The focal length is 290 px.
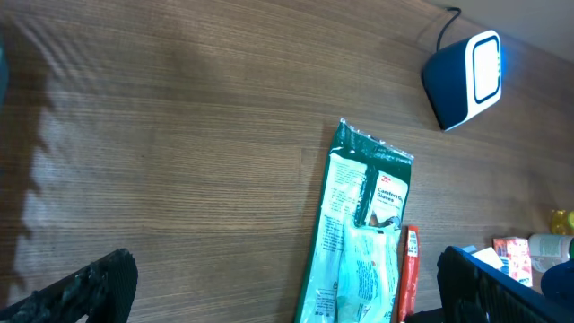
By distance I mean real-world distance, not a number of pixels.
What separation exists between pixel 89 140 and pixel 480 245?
0.549 metres

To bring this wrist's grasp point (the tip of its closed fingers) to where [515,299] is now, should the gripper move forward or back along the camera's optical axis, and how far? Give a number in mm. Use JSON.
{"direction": "back", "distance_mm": 33}

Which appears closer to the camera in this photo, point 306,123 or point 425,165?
point 306,123

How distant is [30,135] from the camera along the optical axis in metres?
0.247

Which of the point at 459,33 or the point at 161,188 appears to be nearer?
the point at 161,188

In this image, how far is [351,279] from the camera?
0.314 metres

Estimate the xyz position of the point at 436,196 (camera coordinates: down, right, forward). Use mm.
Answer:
(52, 221, 435)

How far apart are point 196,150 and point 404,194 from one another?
0.275 metres

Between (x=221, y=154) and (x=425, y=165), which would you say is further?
(x=425, y=165)

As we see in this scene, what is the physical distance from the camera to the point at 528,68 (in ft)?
1.985

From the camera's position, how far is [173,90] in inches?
11.85

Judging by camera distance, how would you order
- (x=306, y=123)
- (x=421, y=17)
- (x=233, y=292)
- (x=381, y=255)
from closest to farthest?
1. (x=233, y=292)
2. (x=381, y=255)
3. (x=306, y=123)
4. (x=421, y=17)

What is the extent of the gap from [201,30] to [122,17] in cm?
7.7

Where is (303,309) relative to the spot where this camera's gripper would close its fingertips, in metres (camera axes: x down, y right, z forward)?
(0.120, 0.017, 0.209)

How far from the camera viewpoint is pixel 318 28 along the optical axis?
15.41 inches

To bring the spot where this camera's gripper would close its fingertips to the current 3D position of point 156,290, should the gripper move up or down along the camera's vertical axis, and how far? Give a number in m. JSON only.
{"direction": "down", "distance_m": 0.085}

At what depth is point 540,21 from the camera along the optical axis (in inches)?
21.66

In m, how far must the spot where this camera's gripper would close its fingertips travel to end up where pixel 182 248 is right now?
0.219

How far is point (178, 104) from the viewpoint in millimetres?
301

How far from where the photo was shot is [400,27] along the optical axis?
0.459 m

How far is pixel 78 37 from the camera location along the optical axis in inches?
10.73

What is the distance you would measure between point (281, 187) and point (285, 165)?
2.7 centimetres

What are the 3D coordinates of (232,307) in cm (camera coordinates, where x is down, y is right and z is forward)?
(14.7, -5.7, 29.3)

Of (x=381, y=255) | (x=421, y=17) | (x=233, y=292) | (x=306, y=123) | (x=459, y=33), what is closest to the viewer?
(x=233, y=292)

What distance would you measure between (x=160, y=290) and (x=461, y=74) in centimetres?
44.8

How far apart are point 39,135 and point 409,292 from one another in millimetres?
433

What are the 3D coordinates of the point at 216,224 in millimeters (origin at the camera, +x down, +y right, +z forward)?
(64, -74, 299)
